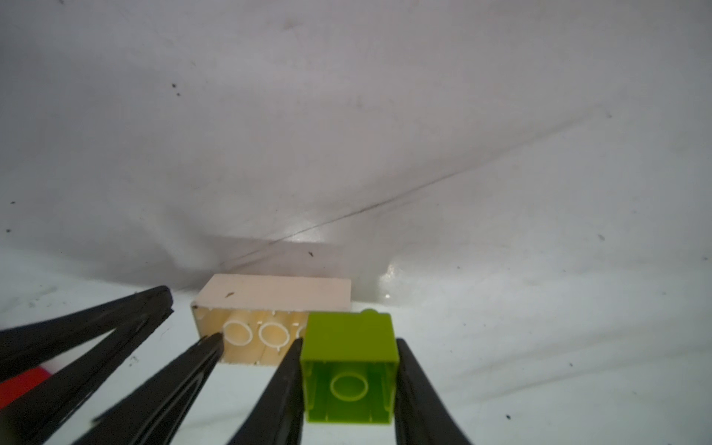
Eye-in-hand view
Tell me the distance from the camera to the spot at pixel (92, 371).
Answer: 9.8 cm.
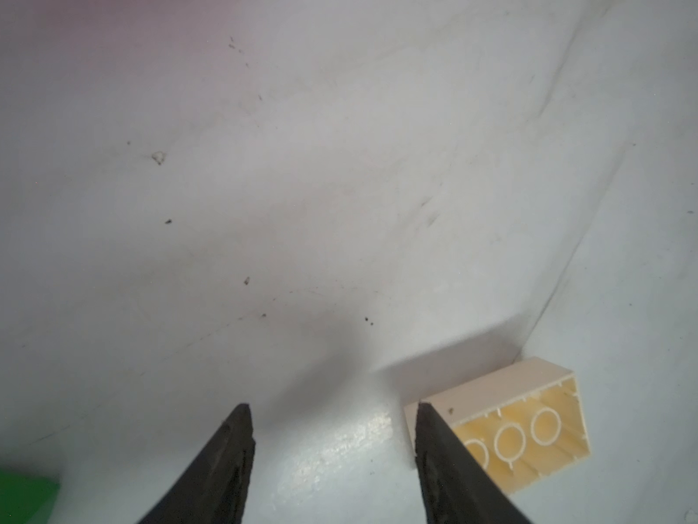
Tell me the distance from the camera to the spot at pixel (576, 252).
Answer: 14.2 cm.
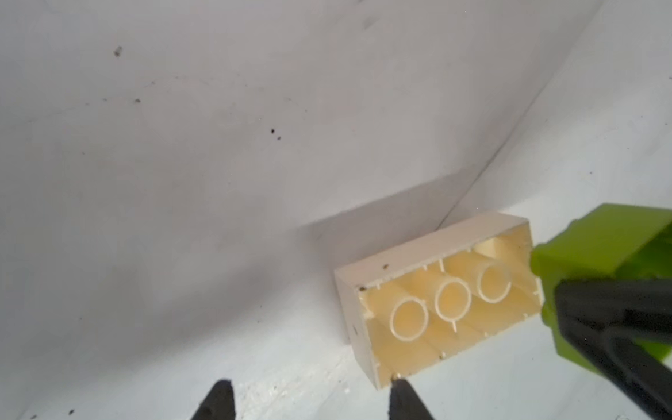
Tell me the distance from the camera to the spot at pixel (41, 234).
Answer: 10.6 cm.
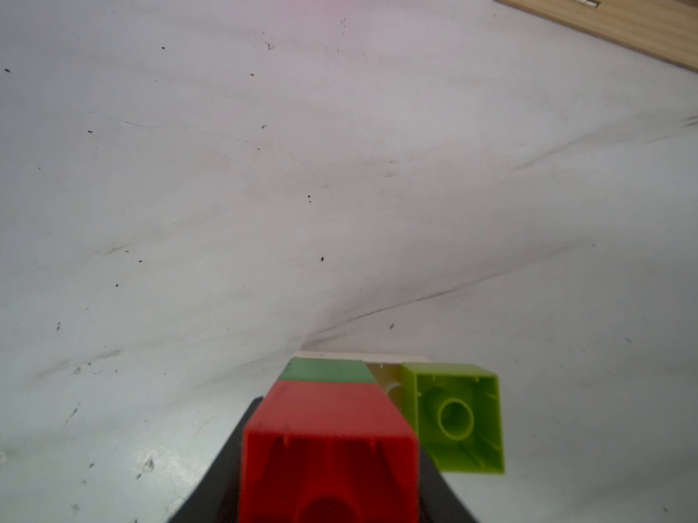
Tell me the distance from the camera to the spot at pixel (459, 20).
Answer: 19.0 cm.
